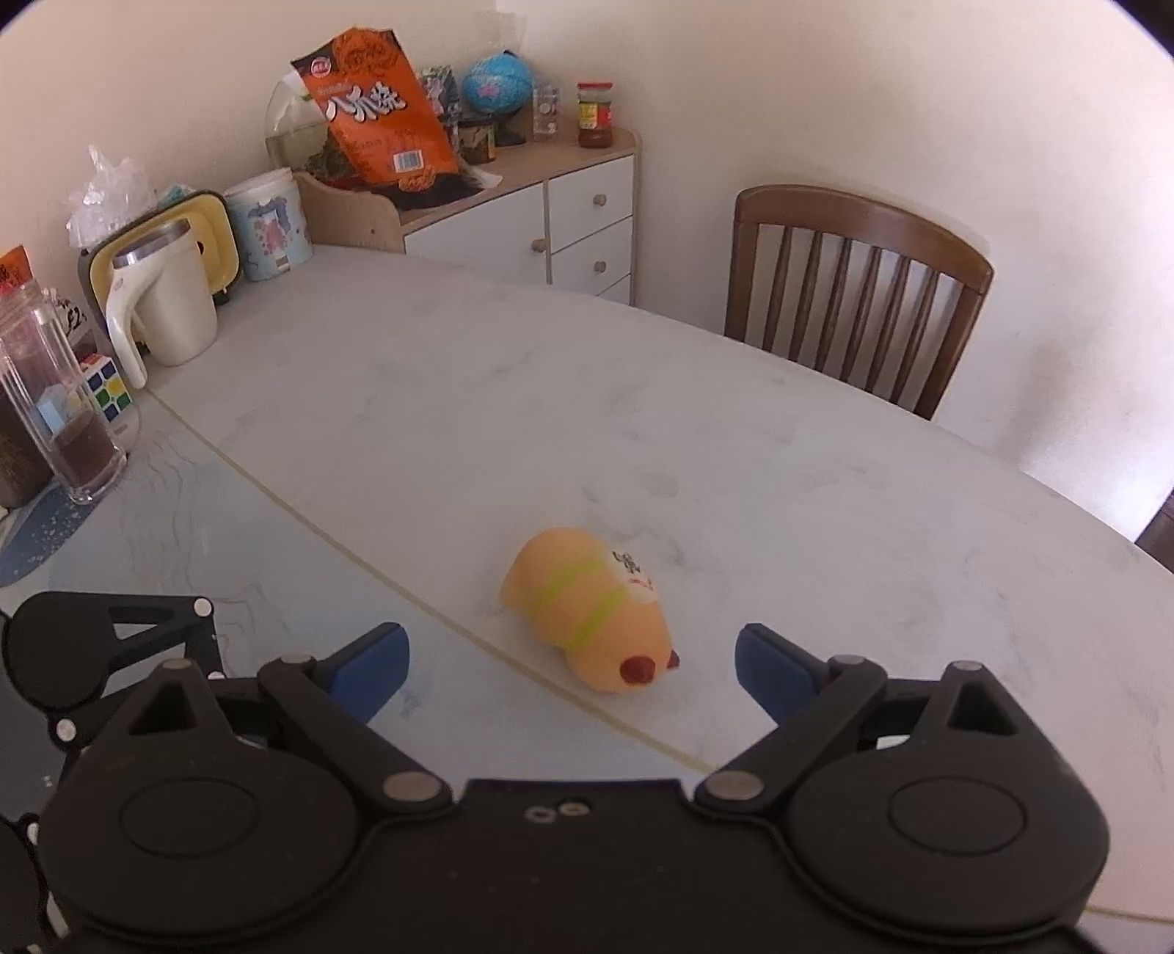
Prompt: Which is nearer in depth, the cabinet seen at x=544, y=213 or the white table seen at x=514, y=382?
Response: The white table

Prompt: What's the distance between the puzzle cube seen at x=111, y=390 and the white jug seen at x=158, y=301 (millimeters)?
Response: 94 mm

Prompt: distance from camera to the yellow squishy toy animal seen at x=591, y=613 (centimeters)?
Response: 20 cm

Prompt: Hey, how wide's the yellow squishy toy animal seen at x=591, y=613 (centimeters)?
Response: 4 cm

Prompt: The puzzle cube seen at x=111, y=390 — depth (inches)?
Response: 14 in

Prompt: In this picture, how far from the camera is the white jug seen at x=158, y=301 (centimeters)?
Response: 37 cm

